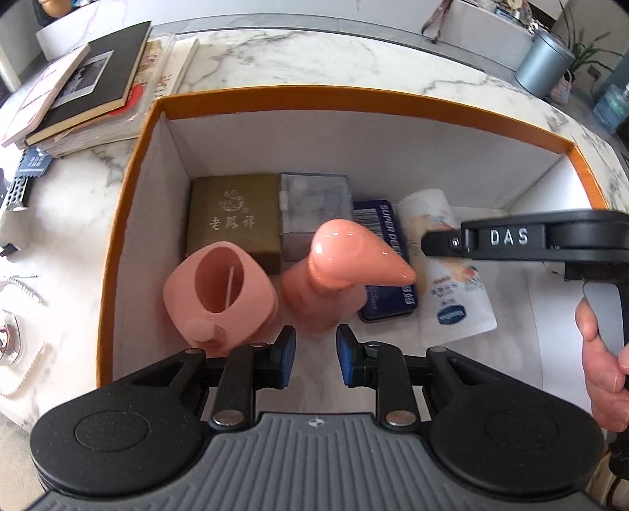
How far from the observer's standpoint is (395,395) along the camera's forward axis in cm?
6.8

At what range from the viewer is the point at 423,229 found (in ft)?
0.669

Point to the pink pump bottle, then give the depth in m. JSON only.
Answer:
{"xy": [314, 286], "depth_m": 0.137}

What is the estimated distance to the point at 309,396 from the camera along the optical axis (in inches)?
7.19

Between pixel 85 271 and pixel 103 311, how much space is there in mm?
170

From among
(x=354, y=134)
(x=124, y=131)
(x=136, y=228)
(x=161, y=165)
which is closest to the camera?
(x=136, y=228)

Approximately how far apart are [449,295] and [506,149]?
115 mm

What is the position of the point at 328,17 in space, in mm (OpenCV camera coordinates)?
(63, -1277, 1130)

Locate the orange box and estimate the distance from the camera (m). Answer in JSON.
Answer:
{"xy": [130, 188], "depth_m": 0.103}

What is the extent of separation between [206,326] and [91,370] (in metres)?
0.149

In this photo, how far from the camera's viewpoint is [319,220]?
0.179m

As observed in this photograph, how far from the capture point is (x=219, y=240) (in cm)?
16.6

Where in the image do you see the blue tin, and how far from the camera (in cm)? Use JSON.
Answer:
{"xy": [392, 300], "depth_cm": 19.1}

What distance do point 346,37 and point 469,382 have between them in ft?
1.555

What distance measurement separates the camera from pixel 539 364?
7.97 inches

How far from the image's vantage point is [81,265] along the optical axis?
197 mm

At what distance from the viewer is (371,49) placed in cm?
34.4

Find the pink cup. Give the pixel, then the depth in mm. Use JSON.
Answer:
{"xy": [220, 290], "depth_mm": 143}

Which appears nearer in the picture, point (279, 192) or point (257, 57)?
point (279, 192)

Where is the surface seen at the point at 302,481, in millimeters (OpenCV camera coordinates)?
(-3, 40, 43)

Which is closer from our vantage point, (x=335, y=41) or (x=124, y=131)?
(x=124, y=131)

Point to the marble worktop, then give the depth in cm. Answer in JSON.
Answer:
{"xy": [354, 59], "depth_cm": 32.7}
